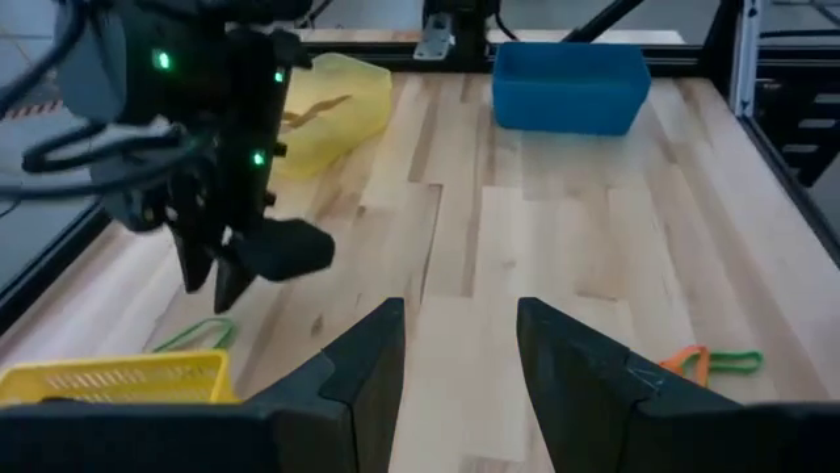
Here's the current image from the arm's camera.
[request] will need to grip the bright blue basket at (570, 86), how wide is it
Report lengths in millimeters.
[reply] Maybe 178 millimeters.
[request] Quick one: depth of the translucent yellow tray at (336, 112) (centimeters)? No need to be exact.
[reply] About 50 centimeters.
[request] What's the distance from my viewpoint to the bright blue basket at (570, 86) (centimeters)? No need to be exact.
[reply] The depth is 50 centimeters.
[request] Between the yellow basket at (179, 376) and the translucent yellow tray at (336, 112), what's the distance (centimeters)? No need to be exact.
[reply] roughly 33 centimeters
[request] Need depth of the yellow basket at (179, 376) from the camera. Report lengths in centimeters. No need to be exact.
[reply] Approximately 29 centimeters.
